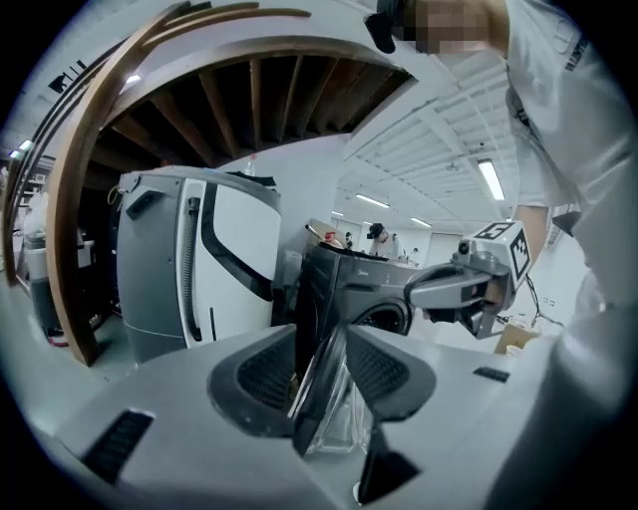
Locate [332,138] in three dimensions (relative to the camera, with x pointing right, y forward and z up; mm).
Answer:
(161, 1794, 1593)

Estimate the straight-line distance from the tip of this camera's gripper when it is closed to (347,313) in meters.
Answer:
0.52

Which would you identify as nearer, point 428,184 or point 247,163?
point 247,163

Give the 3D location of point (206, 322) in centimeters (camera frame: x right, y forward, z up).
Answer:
(-40.4, 43.1, -24.6)

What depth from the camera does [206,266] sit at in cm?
42.1

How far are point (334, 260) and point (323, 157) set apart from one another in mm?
1820

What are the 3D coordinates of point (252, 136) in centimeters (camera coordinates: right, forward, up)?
(-67.0, 118.9, 114.8)

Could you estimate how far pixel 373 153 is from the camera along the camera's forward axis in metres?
2.35

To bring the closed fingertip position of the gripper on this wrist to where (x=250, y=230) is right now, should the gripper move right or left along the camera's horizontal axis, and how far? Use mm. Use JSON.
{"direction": "left", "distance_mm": 253}

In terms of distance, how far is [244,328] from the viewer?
511 mm

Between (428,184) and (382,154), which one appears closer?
(382,154)

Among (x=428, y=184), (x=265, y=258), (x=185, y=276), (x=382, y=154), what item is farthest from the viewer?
(x=428, y=184)

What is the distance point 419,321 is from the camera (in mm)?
2252

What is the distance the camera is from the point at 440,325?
1989 mm

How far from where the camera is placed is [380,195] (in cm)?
412.6

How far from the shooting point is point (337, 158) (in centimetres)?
191.8

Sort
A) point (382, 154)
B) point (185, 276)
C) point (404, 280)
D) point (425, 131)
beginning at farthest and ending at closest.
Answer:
point (382, 154)
point (425, 131)
point (404, 280)
point (185, 276)

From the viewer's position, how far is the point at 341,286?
556 mm

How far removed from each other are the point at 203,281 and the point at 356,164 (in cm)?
328.6

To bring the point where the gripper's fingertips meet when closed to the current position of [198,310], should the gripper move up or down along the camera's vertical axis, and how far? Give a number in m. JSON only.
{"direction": "down", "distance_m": 0.143}

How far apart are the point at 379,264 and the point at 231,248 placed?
1.820 feet

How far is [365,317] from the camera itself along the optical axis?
2.023ft

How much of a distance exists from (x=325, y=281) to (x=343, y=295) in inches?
3.71

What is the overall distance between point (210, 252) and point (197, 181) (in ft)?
0.76

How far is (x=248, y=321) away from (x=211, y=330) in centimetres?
14.3

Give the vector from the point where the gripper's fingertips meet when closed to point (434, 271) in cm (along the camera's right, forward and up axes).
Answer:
(15.2, 7.3, 2.7)

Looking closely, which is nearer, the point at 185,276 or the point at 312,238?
the point at 185,276
